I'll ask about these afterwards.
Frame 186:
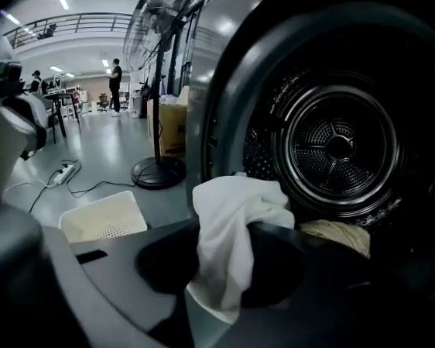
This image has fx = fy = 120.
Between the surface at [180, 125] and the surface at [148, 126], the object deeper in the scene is the surface at [148, 126].
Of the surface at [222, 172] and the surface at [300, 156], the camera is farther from the surface at [300, 156].
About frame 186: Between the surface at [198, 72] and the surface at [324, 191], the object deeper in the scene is the surface at [324, 191].
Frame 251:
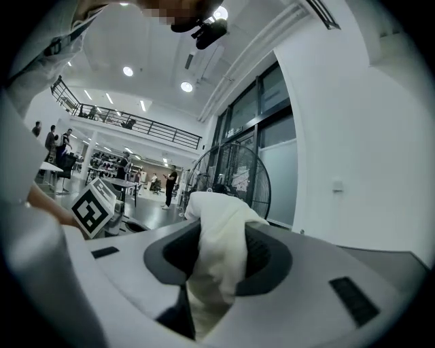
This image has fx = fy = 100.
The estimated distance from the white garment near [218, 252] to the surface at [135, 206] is 381.2 cm.
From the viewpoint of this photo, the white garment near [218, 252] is 7.7 cm away.
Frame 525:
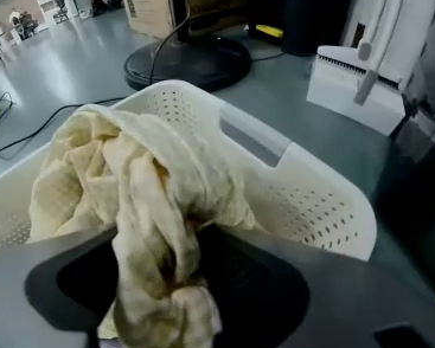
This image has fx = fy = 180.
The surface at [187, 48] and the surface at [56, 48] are 127.3 cm apart.
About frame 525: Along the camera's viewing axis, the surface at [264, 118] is 37.5 cm out.
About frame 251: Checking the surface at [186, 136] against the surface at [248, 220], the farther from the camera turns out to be the surface at [186, 136].
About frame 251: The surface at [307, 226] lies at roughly 66.4 cm from the camera.
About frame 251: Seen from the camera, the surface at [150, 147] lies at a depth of 430.3 cm.
